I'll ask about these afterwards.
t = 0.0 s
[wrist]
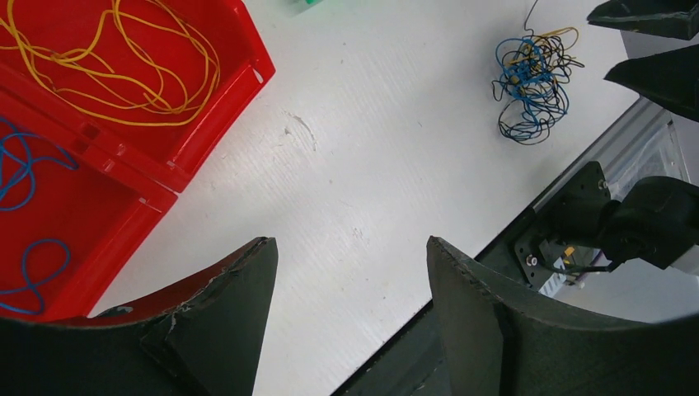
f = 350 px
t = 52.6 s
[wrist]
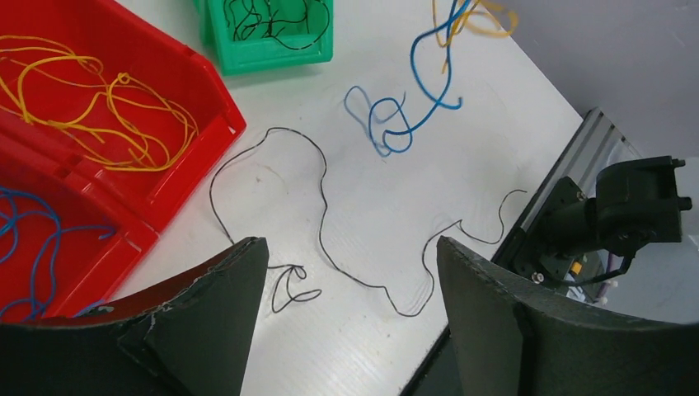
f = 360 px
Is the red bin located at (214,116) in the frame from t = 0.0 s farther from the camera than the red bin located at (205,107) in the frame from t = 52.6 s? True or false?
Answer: False
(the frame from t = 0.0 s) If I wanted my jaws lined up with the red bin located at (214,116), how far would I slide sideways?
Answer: Left 3.8 inches
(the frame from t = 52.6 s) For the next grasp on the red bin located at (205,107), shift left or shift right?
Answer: Left
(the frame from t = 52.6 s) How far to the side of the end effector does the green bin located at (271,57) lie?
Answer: Left 3.2 inches
